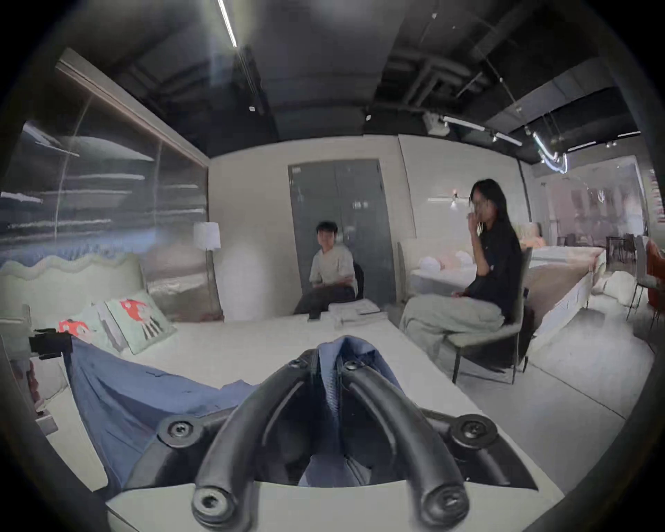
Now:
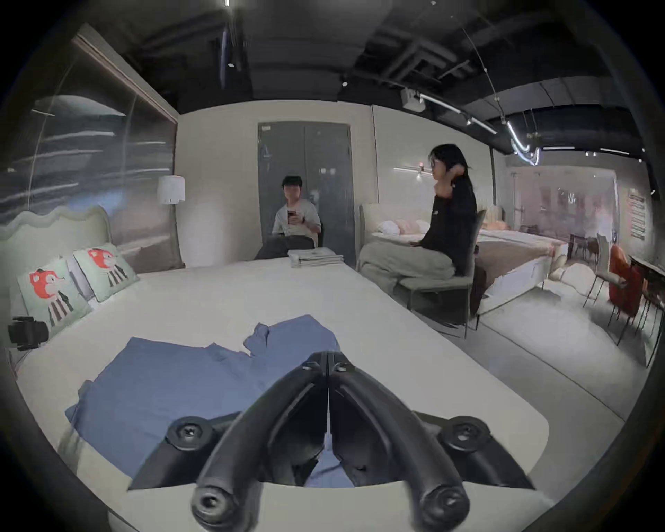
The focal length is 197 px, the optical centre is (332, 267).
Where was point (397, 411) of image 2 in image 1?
on the gripper
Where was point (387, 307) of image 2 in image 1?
[437, 387]
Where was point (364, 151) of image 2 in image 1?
[396, 185]
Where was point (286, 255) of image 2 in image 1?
[326, 309]
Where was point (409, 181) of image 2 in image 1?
[445, 210]
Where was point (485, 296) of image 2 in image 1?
[534, 337]
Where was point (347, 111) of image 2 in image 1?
[374, 144]
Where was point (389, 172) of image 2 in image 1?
[424, 203]
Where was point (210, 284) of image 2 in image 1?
[248, 348]
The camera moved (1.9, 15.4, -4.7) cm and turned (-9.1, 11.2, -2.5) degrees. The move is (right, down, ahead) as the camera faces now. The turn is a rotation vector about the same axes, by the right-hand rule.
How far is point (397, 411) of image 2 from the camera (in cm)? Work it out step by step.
In image 1: it moves with the camera, so can't triangulate
Depth by eye ~ 5.6 cm
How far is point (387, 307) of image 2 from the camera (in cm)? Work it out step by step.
In image 1: (437, 387)
Lens distortion: too large to triangulate
Depth by eye ~ 59.4 cm
